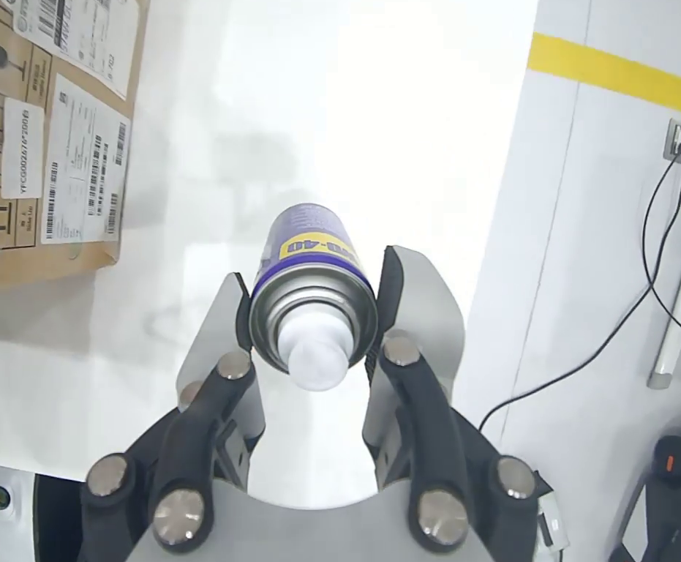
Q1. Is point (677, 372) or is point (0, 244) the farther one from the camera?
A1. point (677, 372)

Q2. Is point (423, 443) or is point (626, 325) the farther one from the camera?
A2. point (626, 325)

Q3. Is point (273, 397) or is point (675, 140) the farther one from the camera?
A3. point (675, 140)

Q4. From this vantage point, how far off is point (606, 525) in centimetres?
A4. 110.6

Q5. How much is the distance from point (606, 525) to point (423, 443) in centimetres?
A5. 150.7

